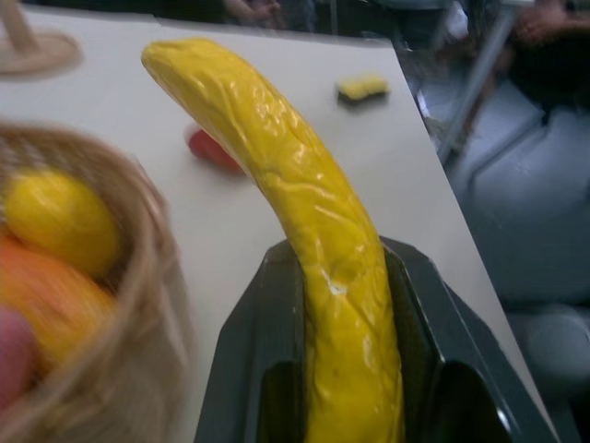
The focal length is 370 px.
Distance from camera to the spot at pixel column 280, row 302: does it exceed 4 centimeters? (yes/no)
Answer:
Yes
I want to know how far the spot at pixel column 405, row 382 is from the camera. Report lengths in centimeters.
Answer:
I'd say 6.2 centimeters.
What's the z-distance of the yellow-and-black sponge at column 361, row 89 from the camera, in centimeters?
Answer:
Depth: 48.2 centimeters.
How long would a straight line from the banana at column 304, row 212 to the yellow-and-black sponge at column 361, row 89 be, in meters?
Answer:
Close to 0.453 meters.
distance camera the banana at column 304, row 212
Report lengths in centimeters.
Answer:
Roughly 7.3 centimeters.
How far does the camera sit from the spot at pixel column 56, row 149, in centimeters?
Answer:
That's 21.9 centimeters.
